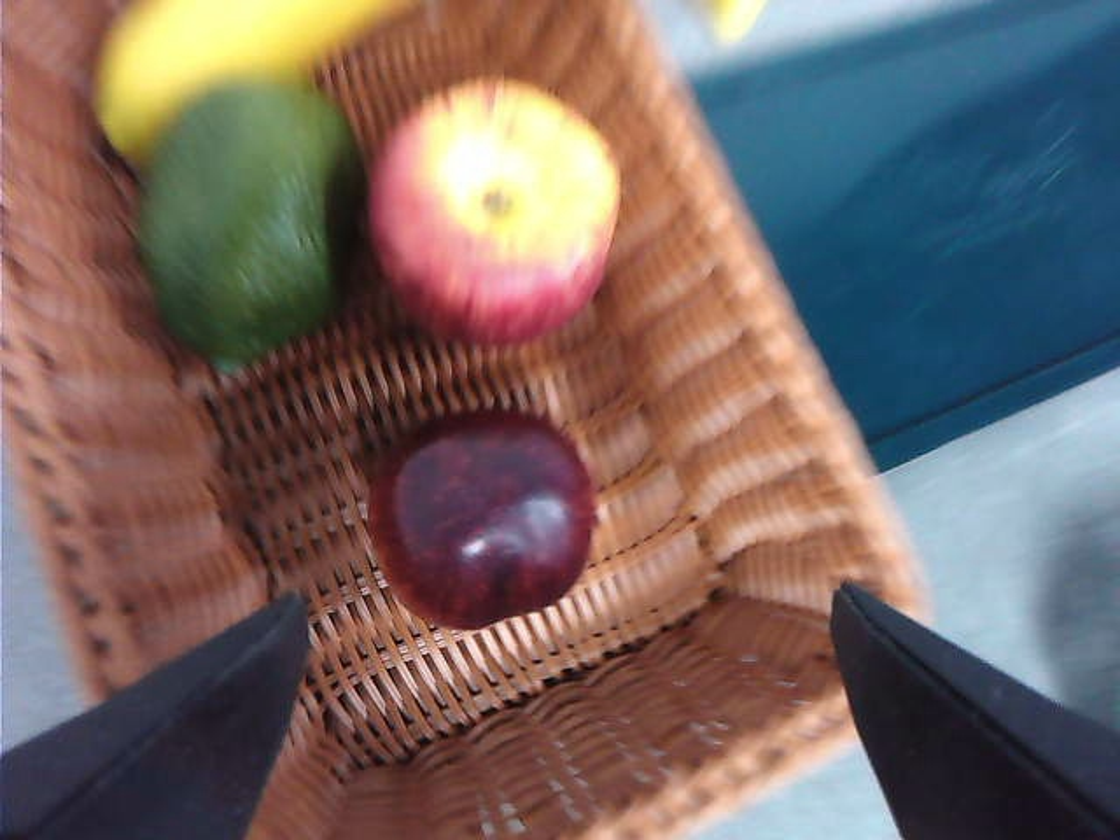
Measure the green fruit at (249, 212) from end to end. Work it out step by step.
Actual span: about 7.8 cm
Opposite edges: (218, 365), (277, 84)
Span in the image = sqrt((277 - 218)^2 + (365 - 84)^2) = 287 px
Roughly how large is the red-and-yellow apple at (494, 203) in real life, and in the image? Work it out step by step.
Actual span: about 7.1 cm
Opposite edges: (494, 79), (494, 342)
Span in the image = 342 - 79 = 263 px
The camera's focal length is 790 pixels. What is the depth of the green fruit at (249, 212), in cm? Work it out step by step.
Distance from the camera = focal length * actual span / span in the image = 790 * 7.8 / 287 = 21.5 cm
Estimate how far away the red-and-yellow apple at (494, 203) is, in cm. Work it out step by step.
Distance from the camera = focal length * actual span / span in the image = 790 * 7.1 / 263 = 21.3 cm
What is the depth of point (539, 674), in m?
0.246
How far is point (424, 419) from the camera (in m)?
0.257
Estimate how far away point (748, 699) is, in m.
0.211
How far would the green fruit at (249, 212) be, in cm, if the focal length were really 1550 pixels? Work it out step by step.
Distance from the camera = focal length * actual span / span in the image = 1550 * 7.8 / 287 = 42.1 cm
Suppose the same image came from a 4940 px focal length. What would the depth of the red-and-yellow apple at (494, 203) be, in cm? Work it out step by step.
Distance from the camera = focal length * actual span / span in the image = 4940 * 7.1 / 263 = 133.4 cm
